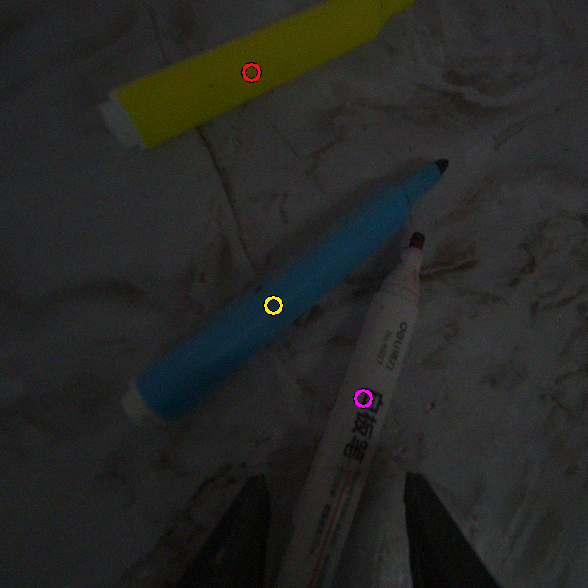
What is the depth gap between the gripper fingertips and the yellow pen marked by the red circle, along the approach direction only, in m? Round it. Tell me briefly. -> 0.06 metres along the approach axis.
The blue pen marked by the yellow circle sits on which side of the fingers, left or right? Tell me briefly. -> That's left.
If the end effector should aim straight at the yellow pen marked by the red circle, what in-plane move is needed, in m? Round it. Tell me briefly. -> You'd go 0.03 metres left and 0.10 metres up.
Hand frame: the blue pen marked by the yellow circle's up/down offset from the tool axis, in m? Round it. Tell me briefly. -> Estimate: 0.05 metres up.
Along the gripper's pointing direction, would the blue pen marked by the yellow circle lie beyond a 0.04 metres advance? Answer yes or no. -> No.
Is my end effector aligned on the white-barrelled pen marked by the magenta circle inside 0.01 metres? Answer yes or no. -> No.
